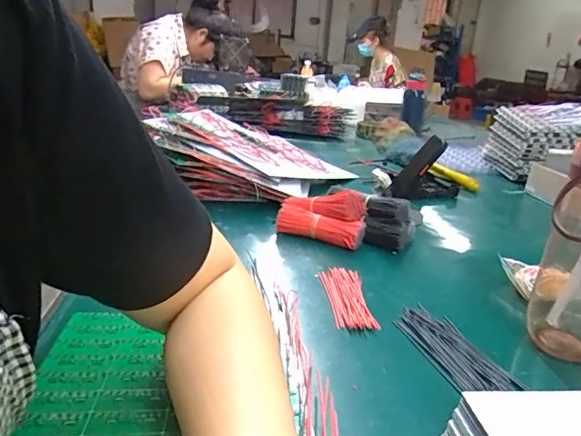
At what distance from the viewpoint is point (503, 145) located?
1089 millimetres

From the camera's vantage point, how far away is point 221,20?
198.5 centimetres

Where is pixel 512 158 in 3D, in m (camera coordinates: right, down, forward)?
(0.523, -0.140, 1.041)

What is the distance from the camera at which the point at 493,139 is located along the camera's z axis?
3.711 ft

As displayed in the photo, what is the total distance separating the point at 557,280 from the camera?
0.501 m

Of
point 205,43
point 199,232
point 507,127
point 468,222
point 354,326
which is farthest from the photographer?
point 205,43

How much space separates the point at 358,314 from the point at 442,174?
2.013 ft

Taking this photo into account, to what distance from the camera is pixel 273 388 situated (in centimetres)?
25.9

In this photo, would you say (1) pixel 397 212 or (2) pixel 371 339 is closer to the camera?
(2) pixel 371 339

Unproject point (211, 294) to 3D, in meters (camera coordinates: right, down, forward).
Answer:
(-0.050, 0.048, 0.294)

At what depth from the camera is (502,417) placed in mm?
326

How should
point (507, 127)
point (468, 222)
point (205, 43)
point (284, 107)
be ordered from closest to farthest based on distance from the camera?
point (468, 222) → point (507, 127) → point (284, 107) → point (205, 43)

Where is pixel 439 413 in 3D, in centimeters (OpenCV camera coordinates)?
(11.1, 14.6, 33.4)

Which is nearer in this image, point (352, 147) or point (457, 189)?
point (457, 189)

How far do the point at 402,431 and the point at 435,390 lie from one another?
0.203ft

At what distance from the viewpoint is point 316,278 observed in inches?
20.84

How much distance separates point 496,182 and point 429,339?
2.553 ft

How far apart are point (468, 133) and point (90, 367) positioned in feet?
5.290

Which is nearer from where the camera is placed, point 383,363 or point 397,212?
point 383,363

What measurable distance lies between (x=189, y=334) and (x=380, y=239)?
38.7cm

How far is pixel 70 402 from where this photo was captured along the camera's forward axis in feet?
1.038

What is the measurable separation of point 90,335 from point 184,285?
0.147 metres

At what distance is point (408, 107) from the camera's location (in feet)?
4.992
